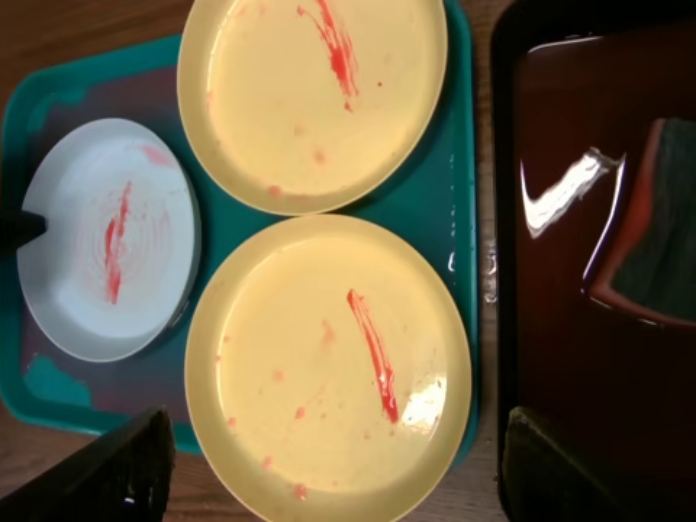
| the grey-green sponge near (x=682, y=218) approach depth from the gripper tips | 15 centimeters |
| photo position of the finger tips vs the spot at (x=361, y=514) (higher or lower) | Higher |
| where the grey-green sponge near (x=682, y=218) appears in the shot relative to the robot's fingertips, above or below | Above |
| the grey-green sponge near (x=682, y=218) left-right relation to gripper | Right |
